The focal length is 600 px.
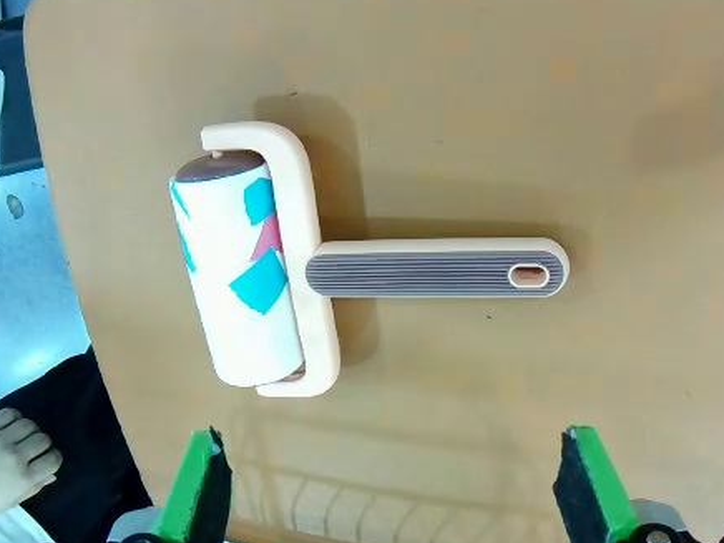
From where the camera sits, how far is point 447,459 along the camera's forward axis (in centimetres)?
32.7

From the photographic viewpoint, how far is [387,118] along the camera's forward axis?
10.43 inches

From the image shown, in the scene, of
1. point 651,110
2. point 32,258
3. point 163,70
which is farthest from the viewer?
point 32,258

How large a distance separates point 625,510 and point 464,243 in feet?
0.541

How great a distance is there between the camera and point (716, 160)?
0.706ft

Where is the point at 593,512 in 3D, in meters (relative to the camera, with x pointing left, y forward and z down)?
(-0.046, 0.109, 0.049)

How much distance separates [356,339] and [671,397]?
16.6cm

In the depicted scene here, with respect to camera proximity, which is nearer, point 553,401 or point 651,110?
point 651,110

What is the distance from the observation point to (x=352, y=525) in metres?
0.380

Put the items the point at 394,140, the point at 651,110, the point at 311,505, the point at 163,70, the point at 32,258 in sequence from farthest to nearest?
the point at 32,258 → the point at 311,505 → the point at 163,70 → the point at 394,140 → the point at 651,110

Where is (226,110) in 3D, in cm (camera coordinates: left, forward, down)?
(7.0, 29.5, -8.2)

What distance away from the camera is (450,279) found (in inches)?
10.23

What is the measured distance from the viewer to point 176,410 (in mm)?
400

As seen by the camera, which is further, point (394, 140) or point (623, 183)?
point (394, 140)

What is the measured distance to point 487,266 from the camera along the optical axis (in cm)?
25.2

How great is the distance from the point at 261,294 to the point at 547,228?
135 millimetres

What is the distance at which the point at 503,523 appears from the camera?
33.2 cm

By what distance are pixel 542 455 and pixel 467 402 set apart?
0.168 ft

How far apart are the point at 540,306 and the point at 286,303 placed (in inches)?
4.78

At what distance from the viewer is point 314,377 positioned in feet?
1.003

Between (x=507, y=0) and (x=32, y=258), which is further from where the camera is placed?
(x=32, y=258)

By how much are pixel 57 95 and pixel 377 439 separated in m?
0.291

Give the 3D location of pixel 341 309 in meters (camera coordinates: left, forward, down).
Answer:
(0.011, 0.314, 0.020)
